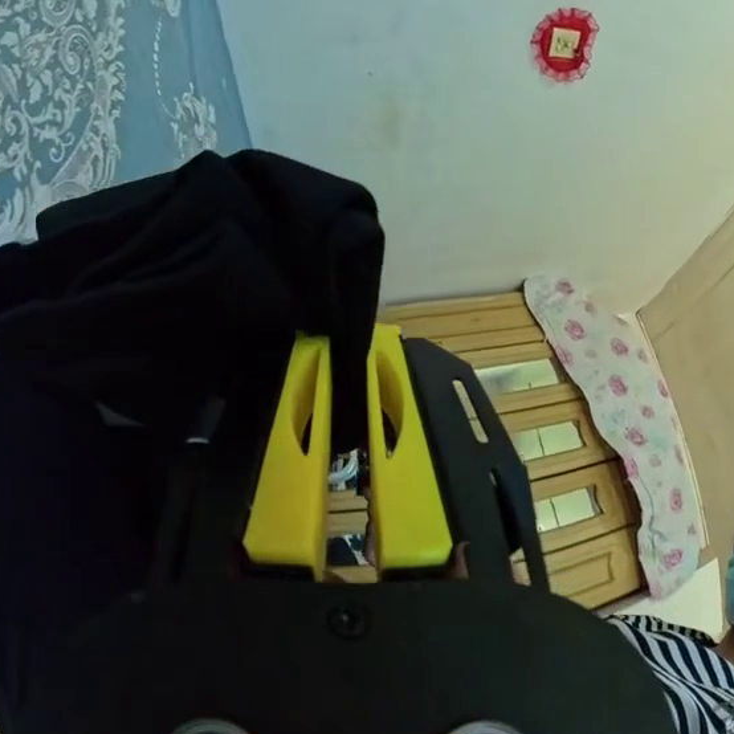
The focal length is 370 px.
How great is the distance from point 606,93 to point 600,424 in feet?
5.976

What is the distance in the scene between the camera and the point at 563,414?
7.166 ft

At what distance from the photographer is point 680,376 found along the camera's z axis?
2531 mm

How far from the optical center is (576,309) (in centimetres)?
238.5

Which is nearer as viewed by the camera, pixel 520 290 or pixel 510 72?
pixel 510 72

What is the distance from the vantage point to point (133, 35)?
39.2 cm

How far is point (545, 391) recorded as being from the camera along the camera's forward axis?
2.243 metres

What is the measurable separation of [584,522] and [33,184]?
8.530 feet

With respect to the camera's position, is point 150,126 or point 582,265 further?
point 582,265

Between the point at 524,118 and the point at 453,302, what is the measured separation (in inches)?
51.61

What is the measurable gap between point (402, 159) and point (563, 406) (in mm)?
1761

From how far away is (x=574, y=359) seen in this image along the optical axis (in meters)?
2.252

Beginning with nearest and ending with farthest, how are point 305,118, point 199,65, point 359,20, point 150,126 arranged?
point 150,126
point 199,65
point 359,20
point 305,118

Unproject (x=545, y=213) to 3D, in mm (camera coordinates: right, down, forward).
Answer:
(1011, -839, 1847)

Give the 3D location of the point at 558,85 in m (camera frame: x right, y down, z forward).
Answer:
(0.810, -1.132, 1.142)

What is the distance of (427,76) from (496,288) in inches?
63.37

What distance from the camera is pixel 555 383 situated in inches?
89.53

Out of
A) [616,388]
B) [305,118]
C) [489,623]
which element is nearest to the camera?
[489,623]

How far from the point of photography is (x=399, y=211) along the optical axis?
1.737 meters

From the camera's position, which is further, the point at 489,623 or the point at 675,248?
the point at 675,248

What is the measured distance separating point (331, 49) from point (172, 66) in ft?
2.226

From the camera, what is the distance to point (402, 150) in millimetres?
1416

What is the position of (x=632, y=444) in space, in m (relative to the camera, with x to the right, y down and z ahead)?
(1.632, 0.496, 1.942)
